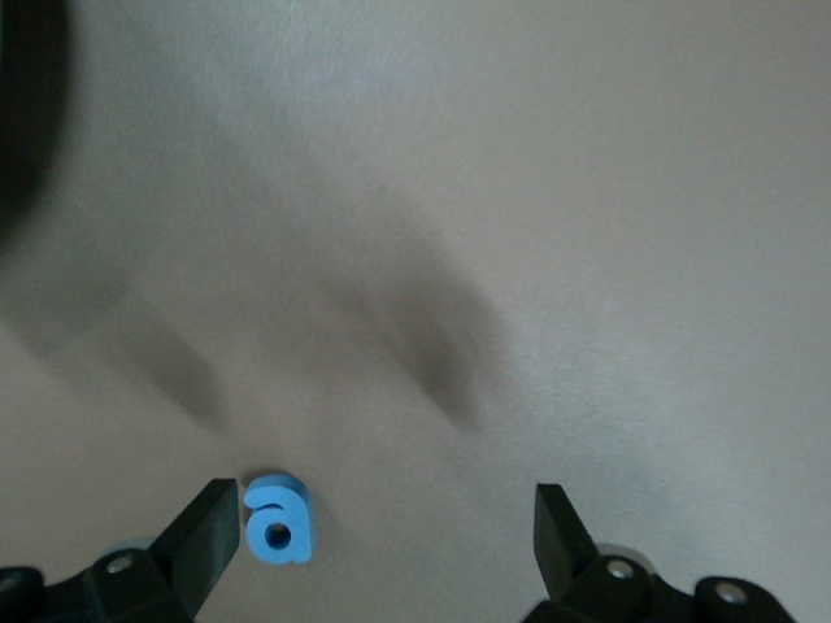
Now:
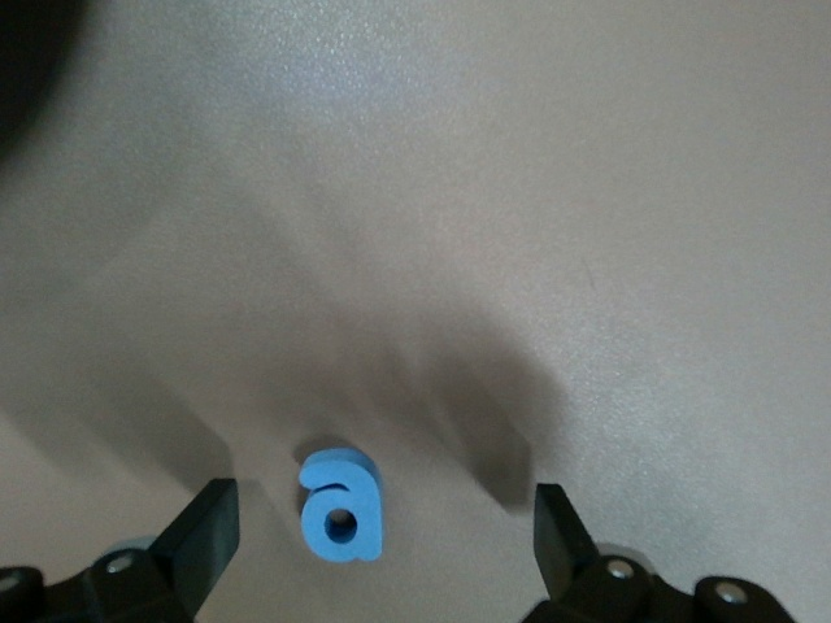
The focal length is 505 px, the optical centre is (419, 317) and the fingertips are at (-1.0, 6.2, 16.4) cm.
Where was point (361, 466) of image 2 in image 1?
[293, 490]
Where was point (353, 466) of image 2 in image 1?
[286, 490]
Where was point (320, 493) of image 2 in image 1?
[260, 511]
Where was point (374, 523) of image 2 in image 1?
[304, 533]
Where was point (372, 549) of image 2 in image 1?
[303, 554]
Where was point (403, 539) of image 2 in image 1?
[329, 544]
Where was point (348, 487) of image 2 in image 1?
[283, 506]
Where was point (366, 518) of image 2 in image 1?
[297, 530]
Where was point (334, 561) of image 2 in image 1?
[273, 563]
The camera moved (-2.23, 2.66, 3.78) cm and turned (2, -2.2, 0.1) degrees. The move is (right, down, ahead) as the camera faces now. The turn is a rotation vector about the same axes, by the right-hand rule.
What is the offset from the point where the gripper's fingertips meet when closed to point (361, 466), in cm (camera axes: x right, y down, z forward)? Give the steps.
Match in image 1: (293, 490)
Lens distortion: small
With the camera's turn undone = (293, 490) rotated by (-2, 2.2, -0.1) degrees = (312, 509)
Disparity in x = 312 − 361 = -49 px
Pixels from centre = 312 − 419 = -107 px
Depth = (focal length × move right − pixels from centre × move ahead) / disparity = (505 × (-2.23) − (-107) × 3.78) / (-49) = (-1126.15 − (-404.46)) / (-49) = -721.69 / (-49) = 14.7 cm
Right of the camera = (x − centre x) × depth / focal length = (361 − 419) × 14.7 / 505 = -1.7 cm
Down from the camera = (y − centre y) × depth / focal length = (466 − 317) × 14.7 / 505 = 4.3 cm
From the fingertips = (right, down, depth) − fingertips = (-1.7, 4.3, 14.7) − (-1.0, 6.2, 16.4) = (-0.7, -1.9, -1.7) cm
If I closed now, would that point be between the fingertips? no
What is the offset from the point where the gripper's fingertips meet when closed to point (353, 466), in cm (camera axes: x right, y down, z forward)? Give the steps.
Match in image 1: (286, 490)
Lens distortion: small
With the camera's turn undone = (286, 490) rotated by (-2, 2.2, -0.1) degrees = (305, 508)
Disparity in x = 305 − 353 = -48 px
Pixels from centre = 305 − 419 = -114 px
Depth = (focal length × move right − pixels from centre × move ahead) / disparity = (505 × (-2.23) − (-114) × 3.78) / (-48) = (-1126.15 − (-430.92)) / (-48) = -695.23 / (-48) = 14.5 cm
Right of the camera = (x − centre x) × depth / focal length = (353 − 419) × 14.5 / 505 = -1.9 cm
Down from the camera = (y − centre y) × depth / focal length = (466 − 317) × 14.5 / 505 = 4.3 cm
From the fingertips = (right, down, depth) − fingertips = (-1.9, 4.3, 14.5) − (-1.0, 6.2, 16.4) = (-0.9, -1.9, -1.9) cm
If I closed now, would that point be between the fingertips? no
